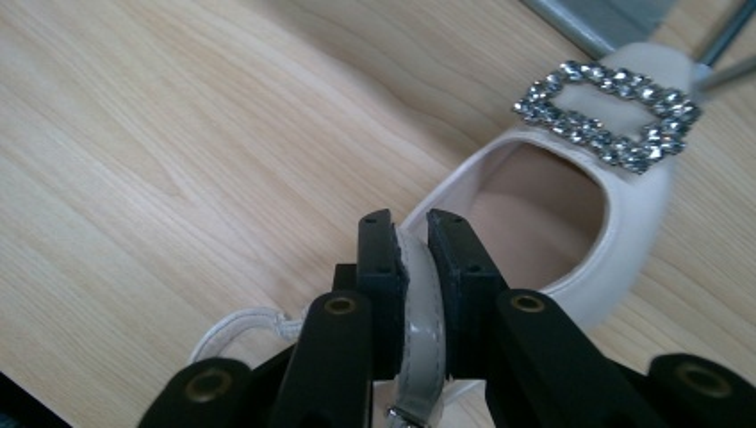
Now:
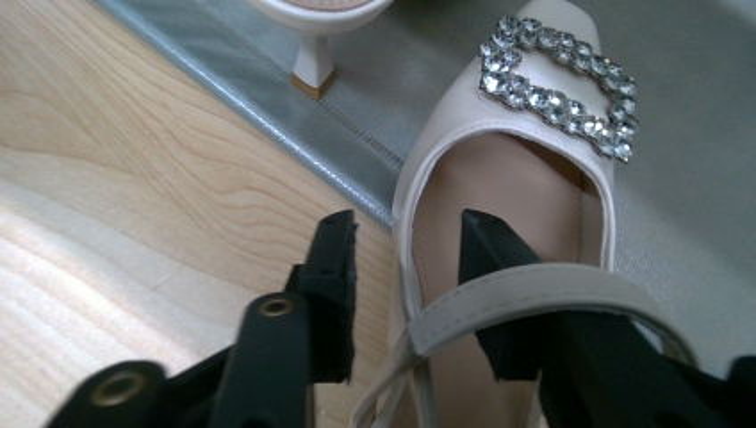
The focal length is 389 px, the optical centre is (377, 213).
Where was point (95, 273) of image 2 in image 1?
out of view
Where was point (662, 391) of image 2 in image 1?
on the gripper
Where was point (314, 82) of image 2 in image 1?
out of view
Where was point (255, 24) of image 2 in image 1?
out of view
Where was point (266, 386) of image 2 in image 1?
on the gripper
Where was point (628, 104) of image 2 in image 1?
moved
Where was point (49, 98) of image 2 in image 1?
out of view
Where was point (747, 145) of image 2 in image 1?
out of view
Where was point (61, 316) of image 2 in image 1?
out of view
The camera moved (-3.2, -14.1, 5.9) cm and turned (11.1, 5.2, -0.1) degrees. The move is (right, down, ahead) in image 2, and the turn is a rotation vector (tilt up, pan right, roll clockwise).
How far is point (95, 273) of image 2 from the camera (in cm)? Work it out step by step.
Same point in image 1: out of view, so can't triangulate
Depth ≈ 15.0 cm
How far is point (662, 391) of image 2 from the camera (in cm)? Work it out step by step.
Same point in image 1: it moves with the camera, so can't triangulate
Depth ≈ 4.9 cm
